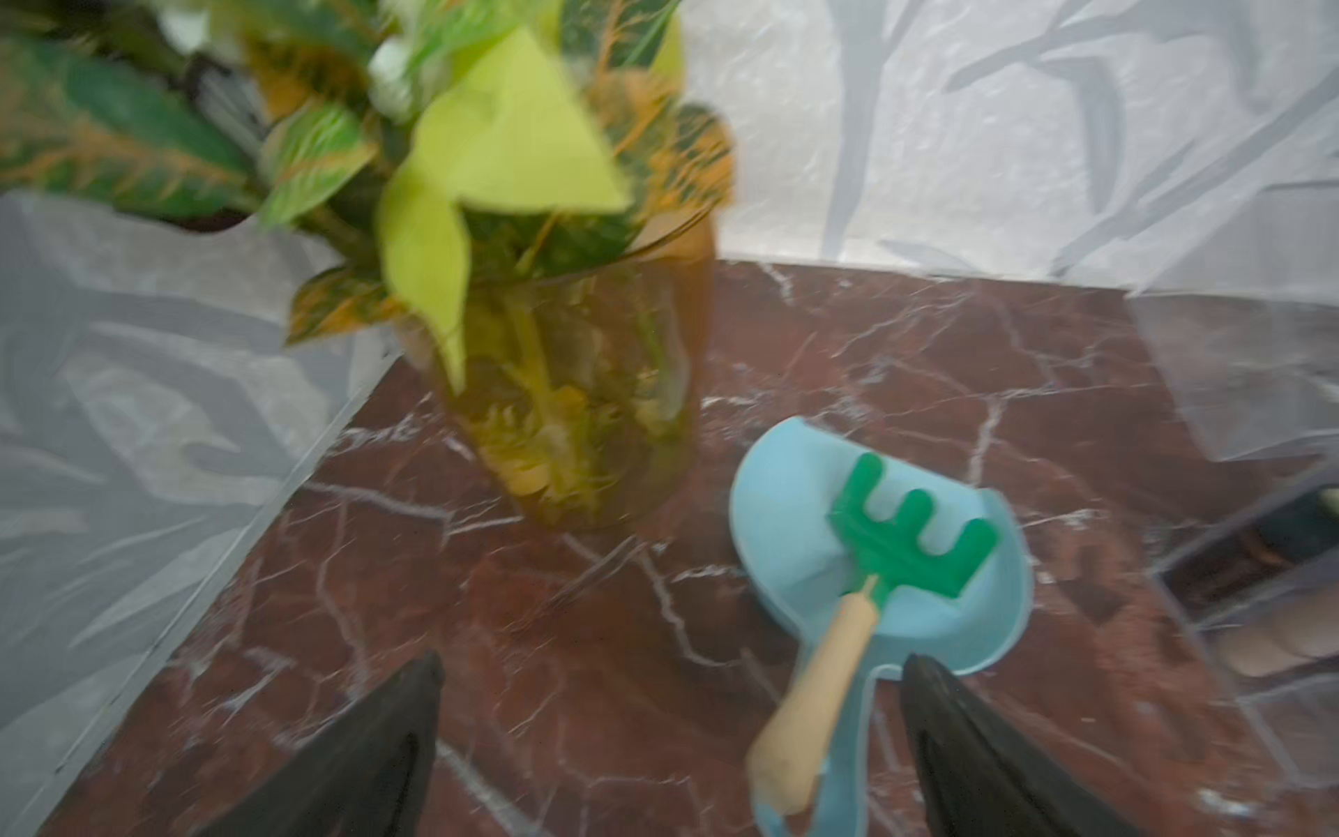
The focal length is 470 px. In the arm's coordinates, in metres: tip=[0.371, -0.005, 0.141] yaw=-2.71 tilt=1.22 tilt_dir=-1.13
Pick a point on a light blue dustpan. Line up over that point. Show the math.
Light blue dustpan: at (797, 463)
Where the gripper would land: (681, 784)
Gap right in the picture ≈ 0.076 m
Gap up in the picture ≈ 0.151 m
Picture right, in the arm's axes = (cos(yaw), sin(yaw)) = (cos(-2.71), sin(-2.71)) = (-0.908, -0.418)
Picture up, in the arm's axes = (-sin(yaw), cos(yaw)) = (0.418, -0.908)
Move = gap right · picture right + gap up · picture up = 0.076 · (-0.908, -0.418) + 0.151 · (0.418, -0.908) = (-0.006, -0.169) m
New position = tip + move = (0.371, -0.005) + (-0.006, -0.169) = (0.365, -0.174) m
Length of the move = √((-0.006)² + (-0.169)²) = 0.169 m
Lined up already (within 0.02 m)? 0.169 ≥ 0.02, so no
